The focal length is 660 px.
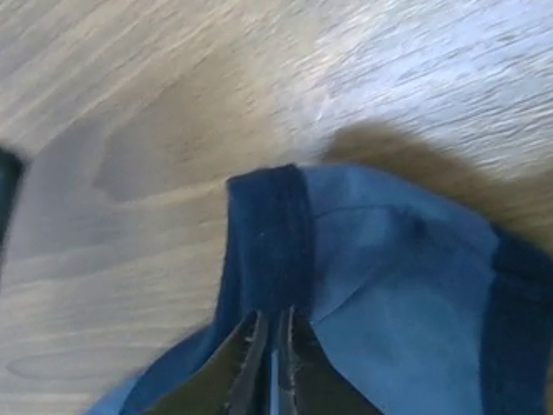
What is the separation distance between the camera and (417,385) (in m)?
0.179

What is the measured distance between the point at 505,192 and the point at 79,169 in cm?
15.6

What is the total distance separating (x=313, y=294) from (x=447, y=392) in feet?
0.148

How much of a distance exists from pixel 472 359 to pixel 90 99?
147 mm

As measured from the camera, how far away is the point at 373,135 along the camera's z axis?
0.163 m

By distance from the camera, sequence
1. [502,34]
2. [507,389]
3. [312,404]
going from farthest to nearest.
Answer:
[507,389]
[502,34]
[312,404]

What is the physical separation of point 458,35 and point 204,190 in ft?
0.311

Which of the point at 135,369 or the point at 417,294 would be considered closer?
the point at 417,294

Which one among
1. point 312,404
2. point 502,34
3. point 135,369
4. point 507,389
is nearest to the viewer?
point 312,404

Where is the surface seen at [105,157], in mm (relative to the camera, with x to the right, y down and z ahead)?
(-59, -17, 230)

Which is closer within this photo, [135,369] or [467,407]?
[467,407]

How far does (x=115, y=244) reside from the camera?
0.245 m

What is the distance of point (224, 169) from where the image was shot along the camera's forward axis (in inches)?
7.78

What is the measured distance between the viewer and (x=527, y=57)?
13.4 centimetres

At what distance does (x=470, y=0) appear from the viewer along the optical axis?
137 millimetres

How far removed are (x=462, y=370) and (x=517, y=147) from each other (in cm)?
6.2

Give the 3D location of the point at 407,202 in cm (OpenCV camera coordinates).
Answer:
(3.2, -0.1, 16.0)

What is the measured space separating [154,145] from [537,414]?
13.7cm

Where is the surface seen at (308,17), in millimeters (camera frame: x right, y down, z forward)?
(8, -46, 162)

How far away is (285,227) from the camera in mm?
181

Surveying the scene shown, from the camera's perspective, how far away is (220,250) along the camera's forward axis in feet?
0.693

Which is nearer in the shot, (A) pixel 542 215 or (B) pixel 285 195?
(A) pixel 542 215

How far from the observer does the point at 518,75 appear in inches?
5.38
